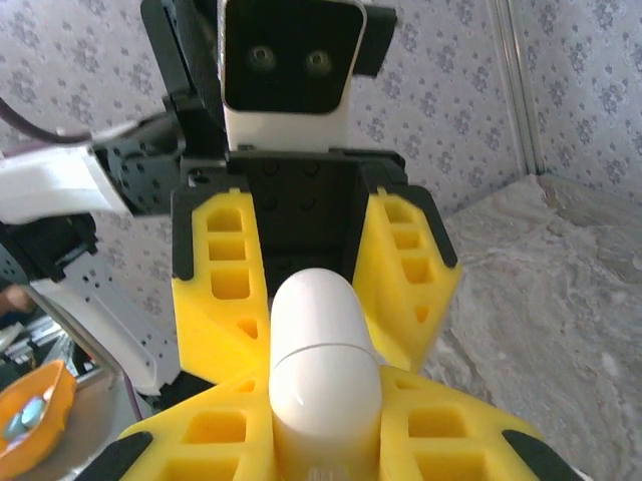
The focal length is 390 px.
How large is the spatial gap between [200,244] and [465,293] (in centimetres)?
58.3

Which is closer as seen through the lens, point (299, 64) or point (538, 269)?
point (299, 64)

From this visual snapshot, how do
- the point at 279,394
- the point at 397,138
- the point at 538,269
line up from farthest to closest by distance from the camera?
the point at 397,138
the point at 538,269
the point at 279,394

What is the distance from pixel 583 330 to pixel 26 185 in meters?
0.625

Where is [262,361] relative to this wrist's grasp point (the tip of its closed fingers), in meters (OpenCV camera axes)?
(-0.016, -0.005, 0.005)

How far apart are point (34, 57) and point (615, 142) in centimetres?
95.3

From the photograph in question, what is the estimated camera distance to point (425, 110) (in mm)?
782

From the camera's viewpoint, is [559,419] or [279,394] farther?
[559,419]

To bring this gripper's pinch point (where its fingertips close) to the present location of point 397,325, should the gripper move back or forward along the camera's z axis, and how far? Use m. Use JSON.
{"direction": "forward", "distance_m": 0.024}

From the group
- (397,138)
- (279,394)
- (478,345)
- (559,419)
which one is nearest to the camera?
(279,394)

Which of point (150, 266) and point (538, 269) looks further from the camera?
point (150, 266)

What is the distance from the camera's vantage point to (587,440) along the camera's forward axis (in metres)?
0.389

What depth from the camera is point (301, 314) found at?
0.258 ft

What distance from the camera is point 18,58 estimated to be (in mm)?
613

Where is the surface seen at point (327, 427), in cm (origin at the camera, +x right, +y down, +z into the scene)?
(0.1, 3.1, 6.5)

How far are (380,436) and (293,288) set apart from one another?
3.4 centimetres

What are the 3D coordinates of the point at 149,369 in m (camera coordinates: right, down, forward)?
(-0.212, 0.158, 0.480)

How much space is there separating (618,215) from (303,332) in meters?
0.736

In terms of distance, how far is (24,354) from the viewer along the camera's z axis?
3.686 feet

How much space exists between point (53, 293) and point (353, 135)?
0.564m

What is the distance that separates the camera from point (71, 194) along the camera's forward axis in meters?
0.325

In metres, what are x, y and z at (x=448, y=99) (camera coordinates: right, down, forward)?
(0.254, -0.284, 0.782)

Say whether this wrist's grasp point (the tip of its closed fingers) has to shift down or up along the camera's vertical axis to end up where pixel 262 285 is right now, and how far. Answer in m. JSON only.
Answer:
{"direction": "up", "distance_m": 0.023}

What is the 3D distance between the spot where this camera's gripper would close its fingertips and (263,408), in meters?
0.024

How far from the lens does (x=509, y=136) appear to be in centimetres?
84.2

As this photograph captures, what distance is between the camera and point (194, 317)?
0.340 ft

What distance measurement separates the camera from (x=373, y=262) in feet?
0.437
